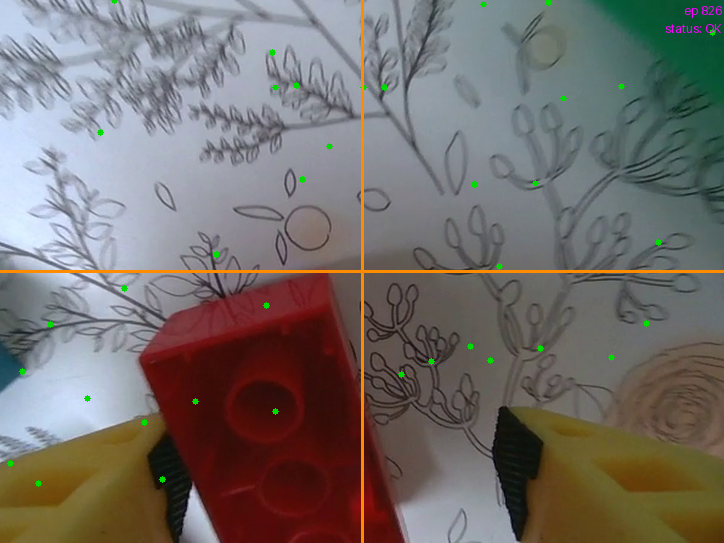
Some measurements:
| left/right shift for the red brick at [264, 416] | left: 0.014 m |
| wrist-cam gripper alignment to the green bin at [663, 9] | right: 0.058 m, then up: 0.075 m |
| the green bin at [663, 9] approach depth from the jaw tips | 0.026 m |
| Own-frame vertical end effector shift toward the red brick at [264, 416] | up |
